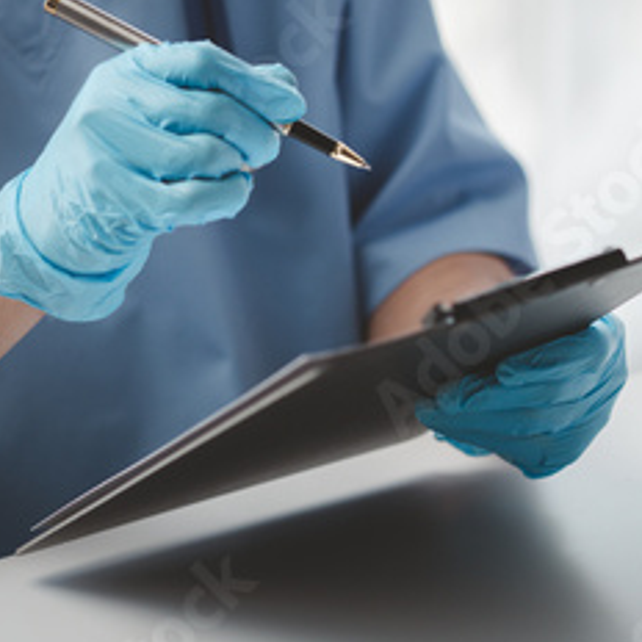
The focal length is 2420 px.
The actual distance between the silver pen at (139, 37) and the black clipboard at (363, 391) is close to 21.0 cm.
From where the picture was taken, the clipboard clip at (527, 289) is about 93.6 cm away.
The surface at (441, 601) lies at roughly 96.1 cm from the camera.
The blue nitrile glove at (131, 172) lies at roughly 103.0 cm from the camera.
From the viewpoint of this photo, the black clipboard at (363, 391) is 94.7 cm away.
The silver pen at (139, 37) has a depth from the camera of 105.0 cm.
